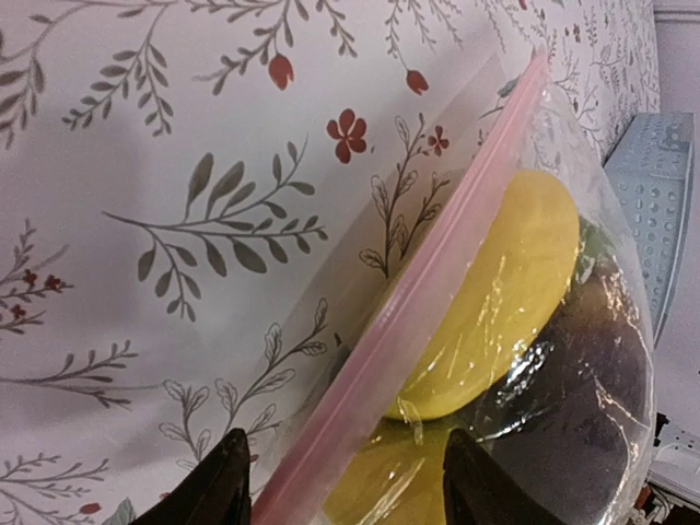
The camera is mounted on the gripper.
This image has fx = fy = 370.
Does the yellow toy fruit located at (511, 292) sit on the left-hand side of the gripper in this picture? -> no
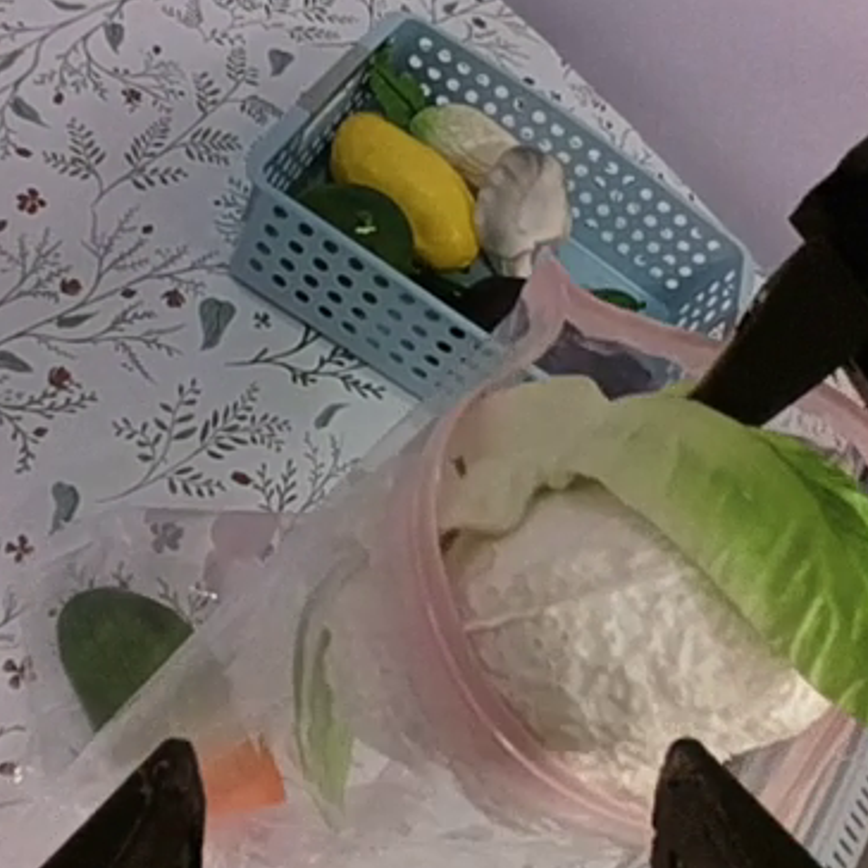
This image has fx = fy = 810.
Does the pale white-green vegetable located at (523, 218) sit on the left-hand side of the gripper in this picture? -> no
